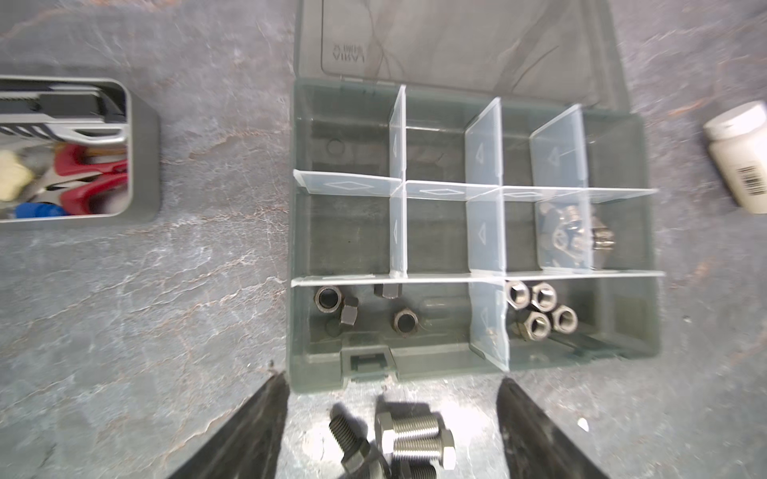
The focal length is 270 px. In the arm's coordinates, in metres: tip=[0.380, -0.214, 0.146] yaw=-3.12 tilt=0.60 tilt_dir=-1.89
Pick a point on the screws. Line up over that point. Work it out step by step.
Screws: at (398, 434)
Spot straight below the gripper: (356, 317)
Error right in the picture ≈ 0.032 m
Error up in the picture ≈ -0.082 m
Picture right, in the arm's axes = (cos(yaw), sin(yaw)) = (cos(-3.12), sin(-3.12)) = (-1.000, -0.022)
Picture up, in the arm's axes = (-sin(yaw), cos(yaw)) = (0.022, -1.000)
Move = error right · picture right + error up · picture up = 0.032 · (-1.000, -0.022) + (-0.082) · (0.022, -1.000) = (-0.034, 0.081) m
Goal = tip + move = (0.380, -0.214) + (-0.034, 0.081) = (0.346, -0.133) m
Distance to move = √((-0.034)² + 0.081²) = 0.088 m
Lined up before moving (within 0.02 m)? 0.088 ≥ 0.02, so no
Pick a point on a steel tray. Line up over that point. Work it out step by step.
Steel tray: at (143, 145)
Spot straight below the gripper: (356, 317)
Error right in the picture ≈ -0.150 m
Error up in the picture ≈ 0.117 m
Picture right, in the arm's axes = (cos(yaw), sin(yaw)) = (cos(-3.12), sin(-3.12)) = (-1.000, -0.022)
Picture up, in the arm's axes = (-sin(yaw), cos(yaw)) = (0.022, -1.000)
Move = error right · picture right + error up · picture up = -0.150 · (-1.000, -0.022) + 0.117 · (0.022, -1.000) = (0.153, -0.114) m
Goal = tip + move = (0.380, -0.214) + (0.153, -0.114) = (0.533, -0.328) m
Distance to move = √(0.153² + (-0.114)²) = 0.191 m
Lined up before moving (within 0.02 m)? 0.191 ≥ 0.02, so no
